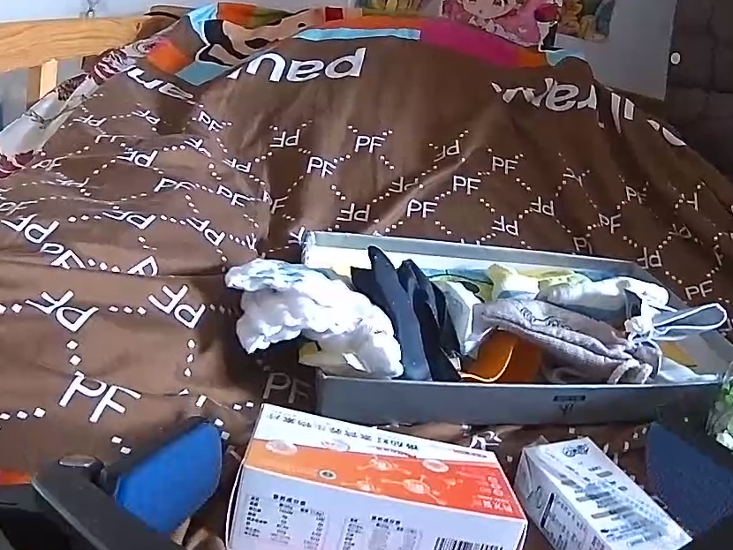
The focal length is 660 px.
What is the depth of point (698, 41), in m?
1.014
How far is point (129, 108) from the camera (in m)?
0.700
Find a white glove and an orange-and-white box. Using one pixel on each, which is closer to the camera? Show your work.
White glove: pixel (307, 310), depth ≈ 38.1 cm
Orange-and-white box: pixel (378, 500), depth ≈ 26.2 cm
Comparison: 26.2 < 38.1
Answer: orange-and-white box
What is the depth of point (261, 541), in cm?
25.7
